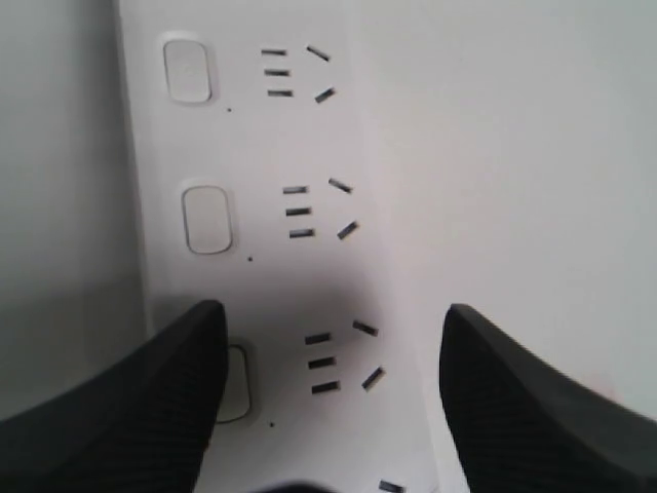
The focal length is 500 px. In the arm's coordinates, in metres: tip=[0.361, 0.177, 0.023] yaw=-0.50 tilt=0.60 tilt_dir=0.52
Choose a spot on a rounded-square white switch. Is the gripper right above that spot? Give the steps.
Rounded-square white switch: at (186, 57)
Going straight down, the gripper lands at: (319, 362)
Offset right in the image ≈ -0.036 m
Offset up in the image ≈ 0.077 m
Image right, in the arm's axes = (cos(yaw), sin(yaw)) = (cos(-0.50), sin(-0.50)) = (0.878, -0.479)
Image up, in the arm's axes = (-sin(yaw), cos(yaw)) = (0.479, 0.878)
Move = offset right · image right + offset up · image up = -0.036 · (0.878, -0.479) + 0.077 · (0.479, 0.878) = (0.005, 0.085) m
Target = tip + move = (0.361, 0.177) + (0.005, 0.085) = (0.366, 0.262) m
Distance to move = √(0.005² + 0.085²) = 0.085 m
Lined up (within 0.02 m)? 0.085 ≥ 0.02, so no
